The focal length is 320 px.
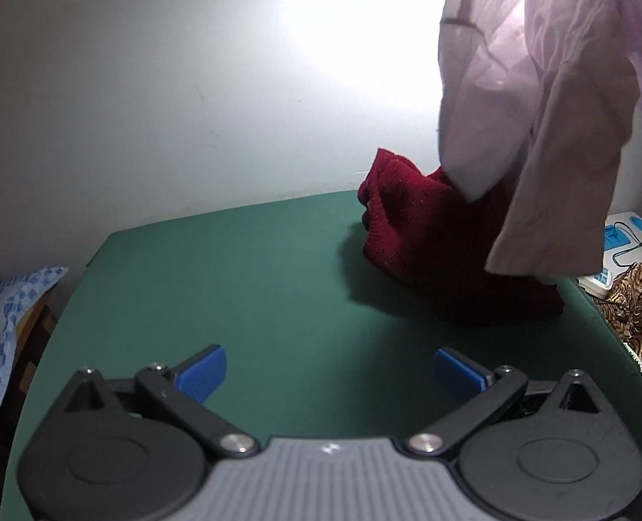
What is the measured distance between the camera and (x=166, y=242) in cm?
49.9

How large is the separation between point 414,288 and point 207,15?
477mm

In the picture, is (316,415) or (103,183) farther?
(103,183)

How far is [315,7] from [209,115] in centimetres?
23.2

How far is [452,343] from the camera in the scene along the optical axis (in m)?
0.30

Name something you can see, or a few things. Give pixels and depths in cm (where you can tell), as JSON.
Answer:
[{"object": "pale pink garment", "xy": [540, 125]}, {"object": "red knit", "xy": [432, 242], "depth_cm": 29.5}, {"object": "green mat", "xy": [237, 285], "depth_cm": 40.0}]

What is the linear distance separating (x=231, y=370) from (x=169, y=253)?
0.26 m

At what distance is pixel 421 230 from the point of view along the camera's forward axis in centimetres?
29.7

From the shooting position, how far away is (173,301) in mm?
387

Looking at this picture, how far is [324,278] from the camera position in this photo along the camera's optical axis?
0.40 meters

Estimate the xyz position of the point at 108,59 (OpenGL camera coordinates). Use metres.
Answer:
(-0.336, 0.318, -0.351)

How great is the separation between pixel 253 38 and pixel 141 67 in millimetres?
179

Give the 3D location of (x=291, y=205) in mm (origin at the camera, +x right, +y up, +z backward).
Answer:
(-50, 93, -545)

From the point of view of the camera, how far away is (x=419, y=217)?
297 mm

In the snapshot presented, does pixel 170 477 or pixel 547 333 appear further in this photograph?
pixel 547 333

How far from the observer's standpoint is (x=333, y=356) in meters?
0.30

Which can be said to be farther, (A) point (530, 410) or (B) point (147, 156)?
(B) point (147, 156)

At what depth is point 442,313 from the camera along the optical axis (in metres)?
0.32
